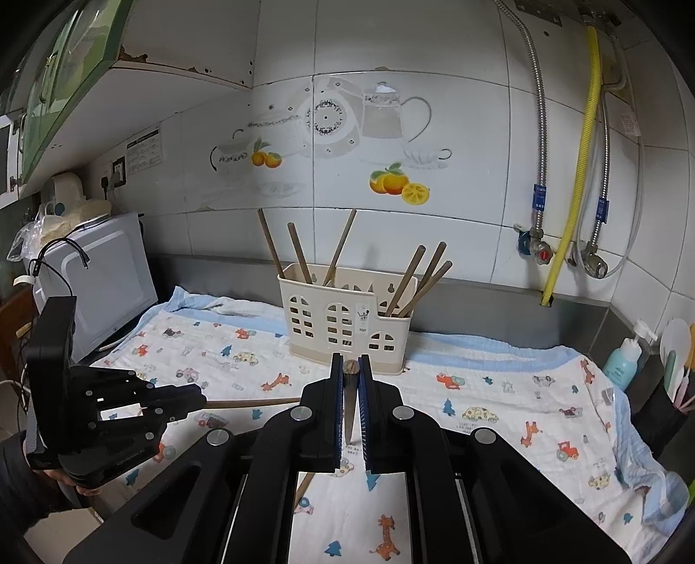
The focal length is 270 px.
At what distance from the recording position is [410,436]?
0.070 metres

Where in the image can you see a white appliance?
[100, 278]

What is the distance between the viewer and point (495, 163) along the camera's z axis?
1.136 ft

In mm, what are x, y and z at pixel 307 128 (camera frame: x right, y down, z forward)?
(-68, -288, 394)

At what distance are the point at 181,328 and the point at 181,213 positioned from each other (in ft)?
0.900

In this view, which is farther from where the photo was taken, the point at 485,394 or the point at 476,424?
the point at 485,394

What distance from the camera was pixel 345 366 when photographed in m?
0.117

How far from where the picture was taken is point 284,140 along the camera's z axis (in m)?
0.412

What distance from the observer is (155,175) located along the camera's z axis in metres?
0.498

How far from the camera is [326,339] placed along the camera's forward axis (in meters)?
0.401

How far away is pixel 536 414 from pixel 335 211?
0.473 metres

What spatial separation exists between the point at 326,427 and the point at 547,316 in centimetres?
51.7

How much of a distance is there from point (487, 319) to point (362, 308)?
259 millimetres

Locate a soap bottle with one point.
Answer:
[623,360]

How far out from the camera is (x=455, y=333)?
1.560ft

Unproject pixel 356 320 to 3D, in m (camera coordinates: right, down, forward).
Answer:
(0.014, 0.035, 0.366)

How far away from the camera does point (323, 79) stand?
0.344 meters

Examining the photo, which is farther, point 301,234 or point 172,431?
point 301,234

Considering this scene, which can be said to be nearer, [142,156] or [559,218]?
[559,218]
